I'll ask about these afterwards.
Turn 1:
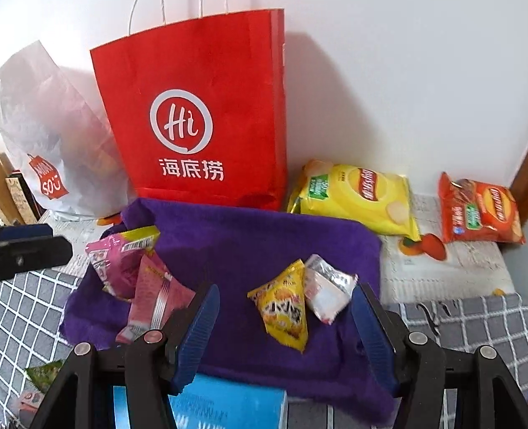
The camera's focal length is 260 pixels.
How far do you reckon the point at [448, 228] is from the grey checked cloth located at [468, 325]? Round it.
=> Just about 16 cm.
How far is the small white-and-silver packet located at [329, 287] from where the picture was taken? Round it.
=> 26 cm.
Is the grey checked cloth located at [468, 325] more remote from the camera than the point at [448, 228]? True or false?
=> false
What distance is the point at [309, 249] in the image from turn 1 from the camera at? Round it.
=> Close to 31 cm.
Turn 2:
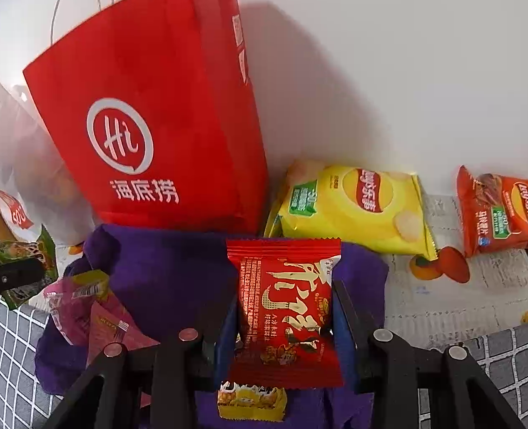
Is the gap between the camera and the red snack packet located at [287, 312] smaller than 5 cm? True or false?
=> false
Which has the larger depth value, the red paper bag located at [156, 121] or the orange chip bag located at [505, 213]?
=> The orange chip bag is farther.
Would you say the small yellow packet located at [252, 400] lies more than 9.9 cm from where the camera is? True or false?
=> true
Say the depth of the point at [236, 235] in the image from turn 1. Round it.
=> Approximately 34 cm.
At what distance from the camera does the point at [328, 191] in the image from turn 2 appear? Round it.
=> I'd estimate 27 cm.
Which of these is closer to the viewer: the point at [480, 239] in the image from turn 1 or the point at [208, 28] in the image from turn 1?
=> That would be the point at [208, 28] in the image from turn 1.
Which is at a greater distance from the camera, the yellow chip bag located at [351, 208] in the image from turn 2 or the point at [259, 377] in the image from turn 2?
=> That's the yellow chip bag located at [351, 208] in the image from turn 2.
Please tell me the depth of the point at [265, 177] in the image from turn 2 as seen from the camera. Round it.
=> The point at [265, 177] in the image from turn 2 sits about 32 cm away.
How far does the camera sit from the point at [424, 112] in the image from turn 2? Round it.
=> Depth: 24 cm.
